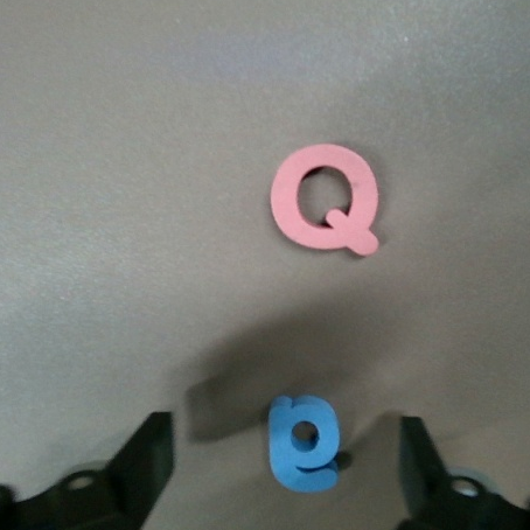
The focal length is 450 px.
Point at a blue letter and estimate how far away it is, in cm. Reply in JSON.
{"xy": [304, 466], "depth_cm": 15.4}
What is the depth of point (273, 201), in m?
0.138
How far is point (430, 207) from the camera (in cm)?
14.6
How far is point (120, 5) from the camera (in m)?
0.135
